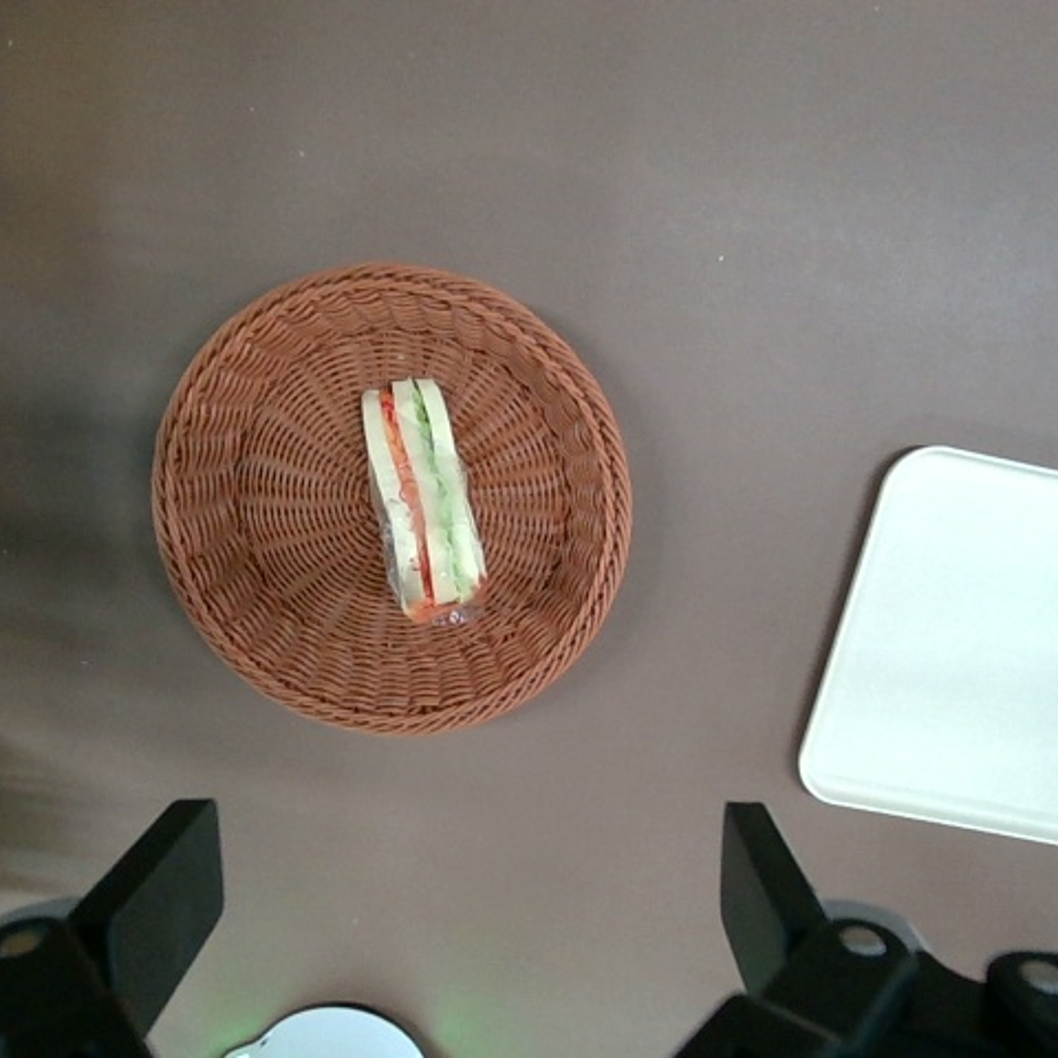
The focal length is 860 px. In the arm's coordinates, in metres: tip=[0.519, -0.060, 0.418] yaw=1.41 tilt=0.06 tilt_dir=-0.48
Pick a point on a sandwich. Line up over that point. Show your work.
Sandwich: pixel (422, 499)
Going straight down, the gripper lands at: (530, 485)
Offset right in the picture ≈ -0.059 m
Offset up in the picture ≈ 0.005 m
Picture right, in the arm's axes = (cos(yaw), sin(yaw)) = (cos(1.41), sin(1.41)) = (0.160, 0.987)
Picture up, in the arm's axes = (-sin(yaw), cos(yaw)) = (-0.987, 0.160)
Move = offset right × picture right + offset up × picture up = -0.059 × (0.160, 0.987) + 0.005 × (-0.987, 0.160) = (-0.014, -0.057) m
Target = tip + move = (0.519, -0.060) + (-0.014, -0.057) = (0.505, -0.117) m
Distance to move = √((-0.014)² + (-0.057)²) = 0.059 m
Already lined up (within 0.02 m)? 0.059 ≥ 0.02, so no
